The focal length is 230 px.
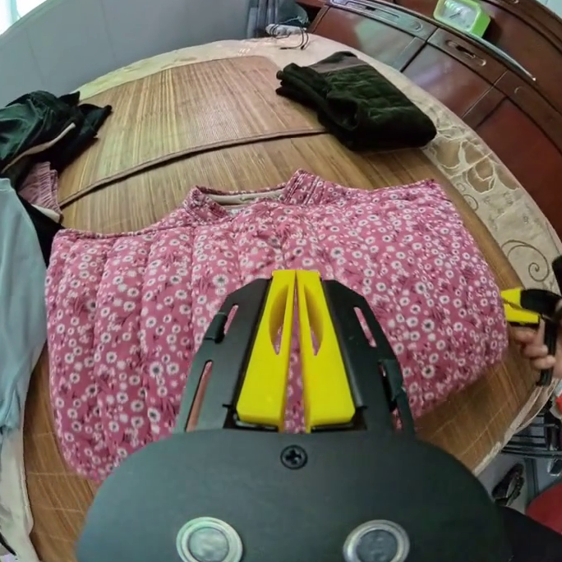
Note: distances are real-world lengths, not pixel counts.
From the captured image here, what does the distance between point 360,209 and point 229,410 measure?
29.2 centimetres

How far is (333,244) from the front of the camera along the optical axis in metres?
0.254

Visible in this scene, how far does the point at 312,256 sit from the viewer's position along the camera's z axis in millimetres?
240

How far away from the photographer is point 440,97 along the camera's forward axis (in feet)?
1.520

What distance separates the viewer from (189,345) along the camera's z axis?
8.11 inches

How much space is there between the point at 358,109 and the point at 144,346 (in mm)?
513

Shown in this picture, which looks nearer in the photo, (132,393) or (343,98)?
(132,393)

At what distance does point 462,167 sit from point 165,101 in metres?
0.810

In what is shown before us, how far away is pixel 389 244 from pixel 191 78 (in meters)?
0.803

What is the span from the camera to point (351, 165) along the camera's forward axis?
421mm

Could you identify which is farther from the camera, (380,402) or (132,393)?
(132,393)

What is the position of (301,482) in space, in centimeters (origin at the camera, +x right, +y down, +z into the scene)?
(0.4, 4.6, 4.1)

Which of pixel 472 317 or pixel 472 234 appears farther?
pixel 472 234

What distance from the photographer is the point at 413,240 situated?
252mm

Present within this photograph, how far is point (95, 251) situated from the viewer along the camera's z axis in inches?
9.39

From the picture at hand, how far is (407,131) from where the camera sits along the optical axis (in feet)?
1.352

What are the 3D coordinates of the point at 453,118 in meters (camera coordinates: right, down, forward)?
(0.474, -0.453, 0.436)

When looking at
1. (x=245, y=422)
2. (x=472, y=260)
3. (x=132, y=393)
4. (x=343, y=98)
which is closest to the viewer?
(x=245, y=422)

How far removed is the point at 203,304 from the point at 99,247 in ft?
0.562

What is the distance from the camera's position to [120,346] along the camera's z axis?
0.188m

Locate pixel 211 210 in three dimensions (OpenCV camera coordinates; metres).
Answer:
(-0.102, -0.102, 0.324)

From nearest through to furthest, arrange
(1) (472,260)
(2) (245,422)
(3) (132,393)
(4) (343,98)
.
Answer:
1. (2) (245,422)
2. (3) (132,393)
3. (1) (472,260)
4. (4) (343,98)

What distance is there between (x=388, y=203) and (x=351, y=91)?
1.214ft
